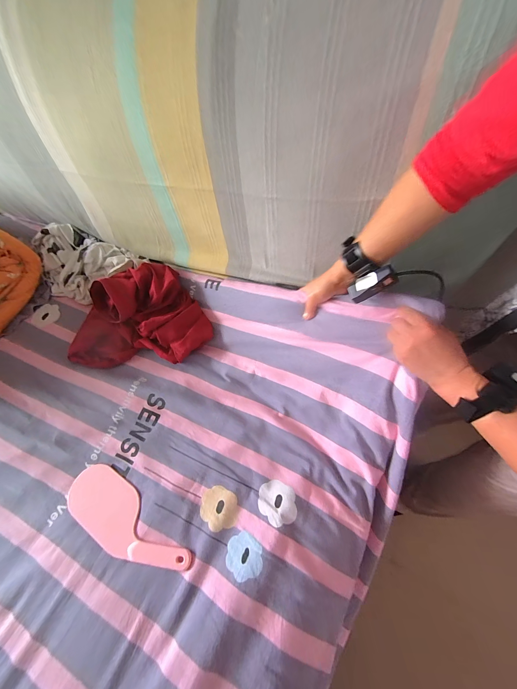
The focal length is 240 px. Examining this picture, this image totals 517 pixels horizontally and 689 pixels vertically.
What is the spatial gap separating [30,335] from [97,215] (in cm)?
37.3

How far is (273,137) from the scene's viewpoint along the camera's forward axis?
14.29 inches

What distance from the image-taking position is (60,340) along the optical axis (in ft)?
2.193

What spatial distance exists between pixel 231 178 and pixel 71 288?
1.888 ft

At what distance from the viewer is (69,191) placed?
2.097 ft

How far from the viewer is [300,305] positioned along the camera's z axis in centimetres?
50.0

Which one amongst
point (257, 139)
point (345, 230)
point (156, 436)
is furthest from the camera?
point (156, 436)

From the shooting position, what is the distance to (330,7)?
29.0 centimetres

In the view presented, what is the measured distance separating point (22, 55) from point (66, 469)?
30.05 inches

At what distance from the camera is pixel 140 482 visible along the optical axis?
0.490 metres

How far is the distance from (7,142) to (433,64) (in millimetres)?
866

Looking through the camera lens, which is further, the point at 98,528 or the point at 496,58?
the point at 98,528

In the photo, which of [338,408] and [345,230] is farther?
[338,408]

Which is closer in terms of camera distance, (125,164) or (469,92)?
(469,92)

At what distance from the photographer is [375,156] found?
1.121 ft

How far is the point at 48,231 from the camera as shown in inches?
28.92

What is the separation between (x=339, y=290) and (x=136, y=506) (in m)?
0.559

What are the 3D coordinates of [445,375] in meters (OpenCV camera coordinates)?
(0.261, 0.044, 0.342)

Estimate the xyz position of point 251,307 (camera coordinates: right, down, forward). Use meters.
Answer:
(-0.016, -0.084, 0.553)

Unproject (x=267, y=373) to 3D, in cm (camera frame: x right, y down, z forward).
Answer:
(2.0, 6.5, 53.8)

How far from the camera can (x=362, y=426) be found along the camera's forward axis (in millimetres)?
460

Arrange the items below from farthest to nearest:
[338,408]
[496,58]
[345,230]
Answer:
1. [338,408]
2. [345,230]
3. [496,58]

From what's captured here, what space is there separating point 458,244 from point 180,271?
61.5cm
